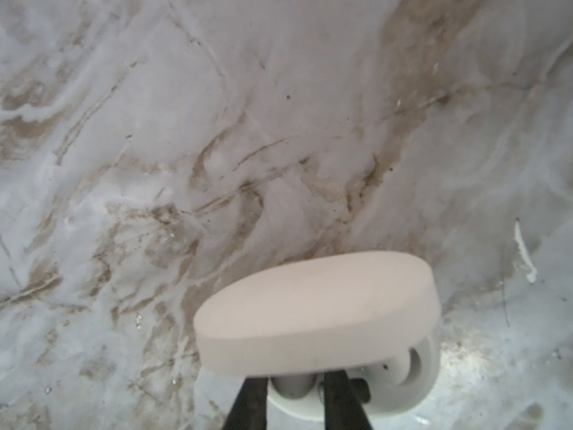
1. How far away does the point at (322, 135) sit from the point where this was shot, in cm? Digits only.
10.6
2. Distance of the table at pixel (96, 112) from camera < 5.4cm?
no
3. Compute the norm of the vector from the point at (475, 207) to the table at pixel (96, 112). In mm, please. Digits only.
142
